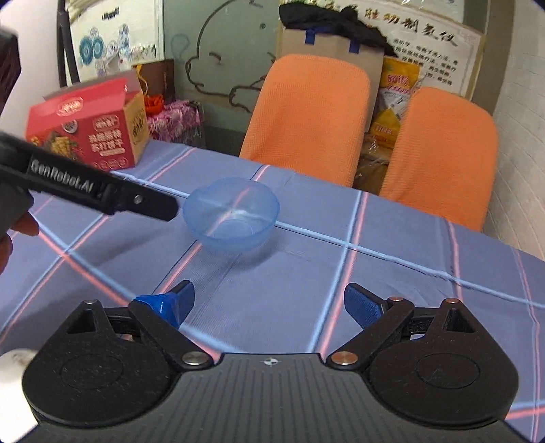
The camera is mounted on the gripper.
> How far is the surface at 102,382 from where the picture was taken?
approximately 1.5 inches
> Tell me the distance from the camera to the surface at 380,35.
approximately 31.5 inches
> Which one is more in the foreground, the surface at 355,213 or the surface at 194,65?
the surface at 355,213
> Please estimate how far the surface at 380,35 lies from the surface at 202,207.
approximately 42.8 inches
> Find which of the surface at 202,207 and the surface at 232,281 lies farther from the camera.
the surface at 202,207
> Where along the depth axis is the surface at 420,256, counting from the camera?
approximately 10.7 inches
